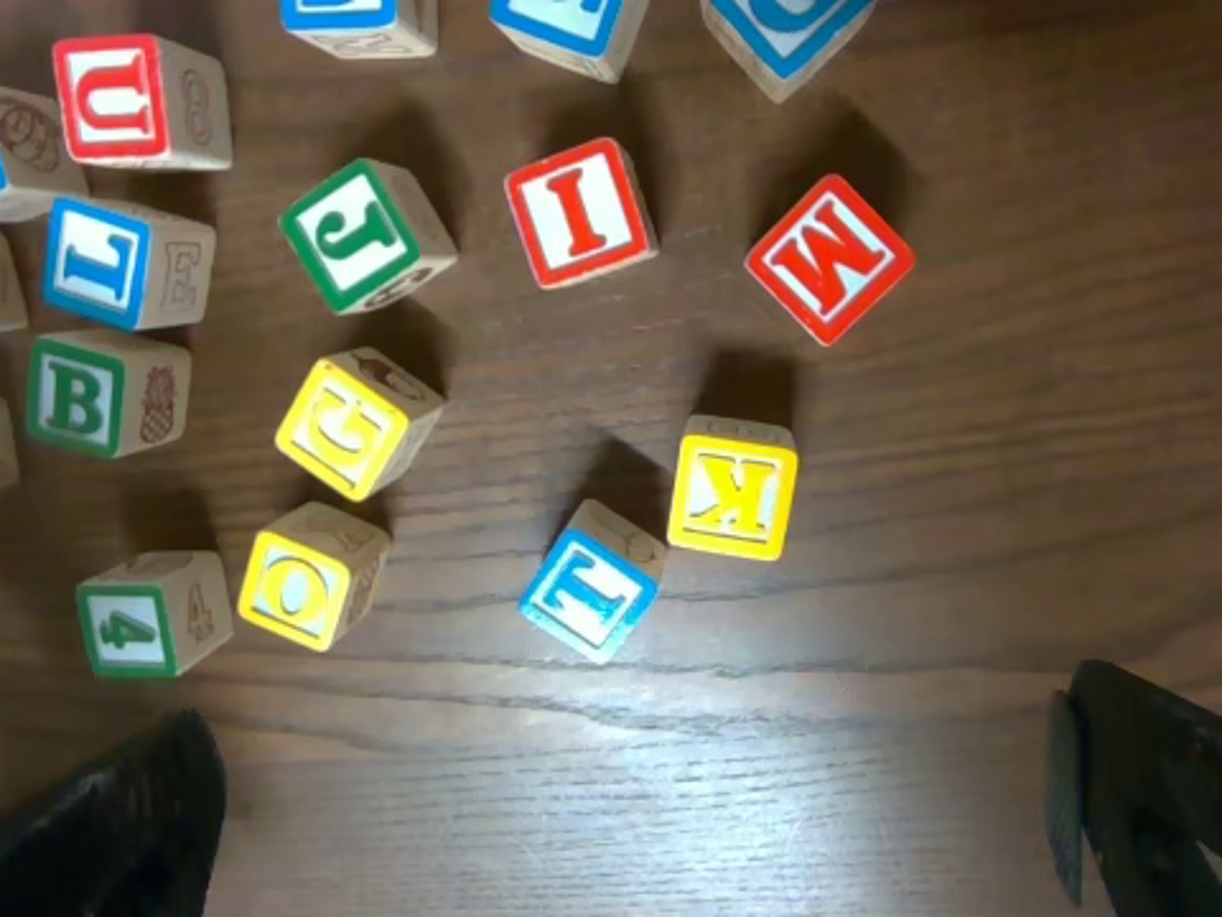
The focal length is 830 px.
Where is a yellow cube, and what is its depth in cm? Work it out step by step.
Location: (365, 408)
Edges: (318, 477), (395, 367)
Span in pixels = √((395 - 318)² + (477 - 367)²) = 134 px
Actual span ≈ 3.8 cm
Distance = focal length × actual span / span in pixels = 830 × 3.8 / 134 = 23.5 cm
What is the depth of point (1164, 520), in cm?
22.8
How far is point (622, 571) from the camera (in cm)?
22.2
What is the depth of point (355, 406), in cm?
22.3
